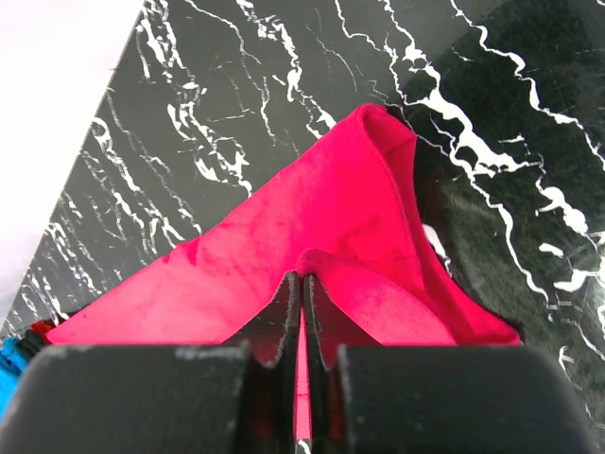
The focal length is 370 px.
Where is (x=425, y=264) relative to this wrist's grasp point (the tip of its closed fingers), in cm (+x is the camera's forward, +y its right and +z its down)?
(7.6, 7.5, 0.1)

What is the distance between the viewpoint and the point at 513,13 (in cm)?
17.7

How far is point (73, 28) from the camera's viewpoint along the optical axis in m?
0.285

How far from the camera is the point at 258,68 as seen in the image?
26.1 centimetres

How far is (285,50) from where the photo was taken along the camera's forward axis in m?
0.246

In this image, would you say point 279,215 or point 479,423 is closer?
point 479,423

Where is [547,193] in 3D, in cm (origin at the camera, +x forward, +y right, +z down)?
(19.2, 12.7, -2.0)

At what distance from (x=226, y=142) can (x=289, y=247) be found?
104 millimetres

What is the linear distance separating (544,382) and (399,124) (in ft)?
0.656

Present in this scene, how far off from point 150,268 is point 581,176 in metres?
0.368

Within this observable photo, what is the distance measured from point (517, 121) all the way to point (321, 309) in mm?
158

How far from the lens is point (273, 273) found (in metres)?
0.285

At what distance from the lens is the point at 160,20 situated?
0.971 feet

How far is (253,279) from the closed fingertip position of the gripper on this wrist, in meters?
0.159

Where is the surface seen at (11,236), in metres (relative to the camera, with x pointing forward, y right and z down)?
(0.498, -0.401, 0.008)

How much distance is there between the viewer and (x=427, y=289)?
223 mm

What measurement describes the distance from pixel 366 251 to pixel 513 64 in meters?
0.125

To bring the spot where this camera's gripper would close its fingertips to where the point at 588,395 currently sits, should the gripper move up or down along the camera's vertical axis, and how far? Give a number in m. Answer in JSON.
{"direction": "down", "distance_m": 0.076}

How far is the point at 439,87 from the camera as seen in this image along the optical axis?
0.670 feet

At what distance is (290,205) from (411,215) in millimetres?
79

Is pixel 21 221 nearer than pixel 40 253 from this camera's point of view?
Yes

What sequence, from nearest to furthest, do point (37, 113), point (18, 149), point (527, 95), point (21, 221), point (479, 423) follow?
point (479, 423) → point (527, 95) → point (37, 113) → point (18, 149) → point (21, 221)

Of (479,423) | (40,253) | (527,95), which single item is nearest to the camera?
(479,423)

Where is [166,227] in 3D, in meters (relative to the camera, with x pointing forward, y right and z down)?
(0.373, -0.141, -0.004)

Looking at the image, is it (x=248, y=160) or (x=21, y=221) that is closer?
(x=248, y=160)

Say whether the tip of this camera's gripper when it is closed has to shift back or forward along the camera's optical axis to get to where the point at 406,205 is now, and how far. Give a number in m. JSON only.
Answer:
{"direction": "forward", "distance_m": 0.071}

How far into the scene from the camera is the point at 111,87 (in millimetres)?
354
